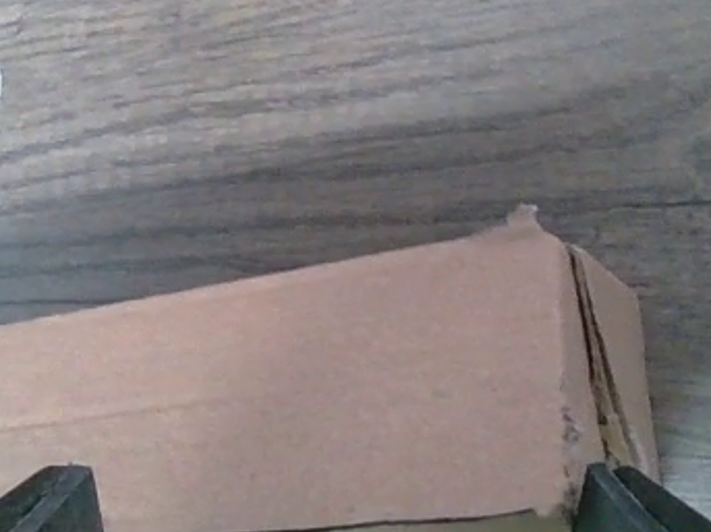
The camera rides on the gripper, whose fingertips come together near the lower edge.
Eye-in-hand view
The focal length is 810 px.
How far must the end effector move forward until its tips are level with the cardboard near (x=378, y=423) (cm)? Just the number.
2.1
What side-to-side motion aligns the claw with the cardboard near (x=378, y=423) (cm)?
0.6 right
